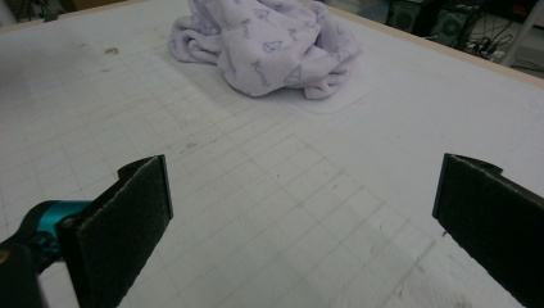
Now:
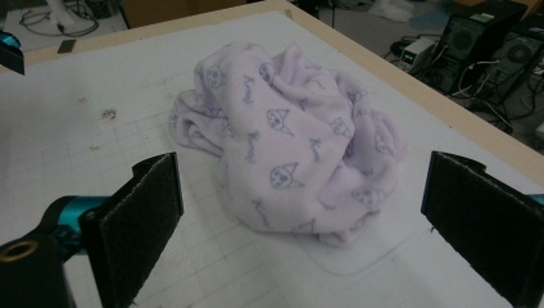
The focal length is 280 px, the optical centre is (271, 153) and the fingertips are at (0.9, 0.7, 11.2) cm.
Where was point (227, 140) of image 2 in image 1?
[225, 32]
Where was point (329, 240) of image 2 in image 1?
[312, 92]
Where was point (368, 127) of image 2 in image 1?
[330, 23]
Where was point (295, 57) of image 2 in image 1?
out of view
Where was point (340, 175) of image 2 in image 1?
[313, 52]
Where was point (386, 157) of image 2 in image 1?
[346, 36]
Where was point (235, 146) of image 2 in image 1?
[232, 33]
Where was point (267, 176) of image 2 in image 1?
[261, 47]
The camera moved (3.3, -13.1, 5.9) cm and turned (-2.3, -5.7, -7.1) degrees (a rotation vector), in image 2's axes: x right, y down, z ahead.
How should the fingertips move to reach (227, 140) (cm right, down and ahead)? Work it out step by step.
Same point in image 1: (225, 32)
Lens distortion: small
With the camera's turn undone = (225, 32) rotated by (2.3, 5.7, 7.1) degrees = (269, 16)
Shift in y = 16 - 140 = -124 px
Pixels from centre = 16 - 153 = -137 px
Depth = (focal length * move down - pixels from centre * move ahead) / shift = (280 * (-13.1) - (-137) * 5.9) / (-124) = (-3668 - (-808.3)) / (-124) = -2859.7 / (-124) = 23.1 cm
Right of the camera = (x - centre x) * depth / focal length = (227 - 271) * 23.1 / 280 = -3.6 cm
Down from the camera = (y - centre y) * depth / focal length = (140 - 153) * 23.1 / 280 = -1.1 cm
Offset = (right, down, depth) - fingertips = (-3.6, -1.1, 23.1) - (0.9, 0.7, 11.2) = (-4.5, -1.8, 11.9) cm
Would the fingertips close on that exact spot? no
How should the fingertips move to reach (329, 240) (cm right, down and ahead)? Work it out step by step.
Same point in image 1: (312, 92)
Lens distortion: small
With the camera's turn undone = (312, 92) rotated by (2.3, 5.7, 7.1) degrees = (350, 86)
Shift in y = 86 - 240 = -154 px
Pixels from centre = 86 - 153 = -67 px
Depth = (focal length * move down - pixels from centre * move ahead) / shift = (280 * (-13.1) - (-67) * 5.9) / (-154) = (-3668 - (-395.3)) / (-154) = -3272.7 / (-154) = 21.3 cm
Right of the camera = (x - centre x) * depth / focal length = (329 - 271) * 21.3 / 280 = 4.4 cm
Down from the camera = (y - centre y) * depth / focal length = (240 - 153) * 21.3 / 280 = 6.6 cm
Offset = (right, down, depth) - fingertips = (4.4, 6.6, 21.3) - (0.9, 0.7, 11.2) = (3.5, 5.9, 10.1) cm
Would the fingertips close on that exact spot? no
